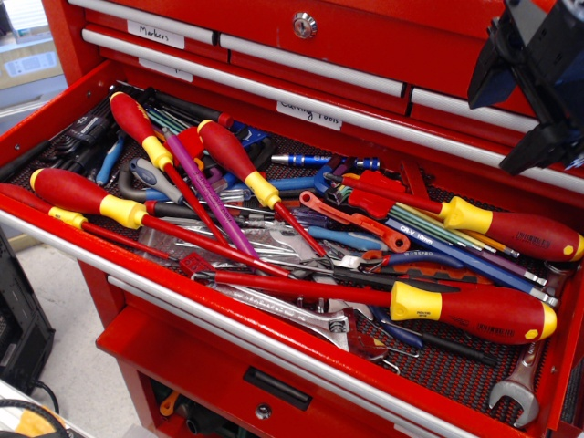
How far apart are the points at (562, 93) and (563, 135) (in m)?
0.022
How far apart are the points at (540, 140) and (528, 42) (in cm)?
5.2
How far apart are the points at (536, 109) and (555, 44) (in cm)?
4.3
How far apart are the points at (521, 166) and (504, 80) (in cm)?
6.2
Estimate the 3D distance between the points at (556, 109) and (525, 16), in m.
0.054
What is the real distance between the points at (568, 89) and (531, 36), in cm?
3.8
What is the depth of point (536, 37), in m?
0.287
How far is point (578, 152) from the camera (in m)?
0.290
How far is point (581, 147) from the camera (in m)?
0.287
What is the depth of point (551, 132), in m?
0.291
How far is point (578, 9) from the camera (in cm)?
24.7
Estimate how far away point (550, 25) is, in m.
0.276
